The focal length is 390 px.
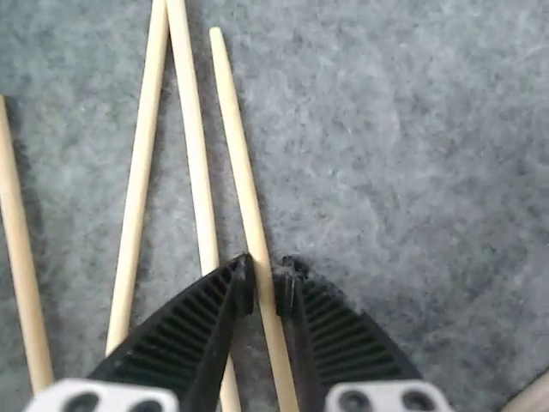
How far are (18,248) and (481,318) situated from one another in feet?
0.515

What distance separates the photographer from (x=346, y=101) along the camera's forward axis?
0.134 m

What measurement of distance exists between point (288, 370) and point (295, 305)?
3.4cm

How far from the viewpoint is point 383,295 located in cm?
13.2

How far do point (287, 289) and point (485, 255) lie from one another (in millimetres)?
70

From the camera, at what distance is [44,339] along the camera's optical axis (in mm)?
129

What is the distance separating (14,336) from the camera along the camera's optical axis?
0.128 metres

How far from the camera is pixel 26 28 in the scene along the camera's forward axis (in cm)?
13.3

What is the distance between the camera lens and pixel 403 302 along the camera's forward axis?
5.21 inches

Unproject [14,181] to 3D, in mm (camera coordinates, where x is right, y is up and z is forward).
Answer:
(-90, 8, 129)

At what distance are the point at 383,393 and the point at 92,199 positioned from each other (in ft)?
0.359

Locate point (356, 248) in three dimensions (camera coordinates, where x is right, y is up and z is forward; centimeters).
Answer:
(2.5, -1.4, 13.3)

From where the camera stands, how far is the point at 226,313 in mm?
106

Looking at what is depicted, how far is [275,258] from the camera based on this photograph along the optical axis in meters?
0.133

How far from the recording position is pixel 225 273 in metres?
0.119

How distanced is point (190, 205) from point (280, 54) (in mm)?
61

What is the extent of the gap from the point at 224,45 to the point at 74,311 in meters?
0.104

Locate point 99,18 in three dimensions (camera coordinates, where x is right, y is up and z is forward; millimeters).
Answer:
(-64, 65, 134)
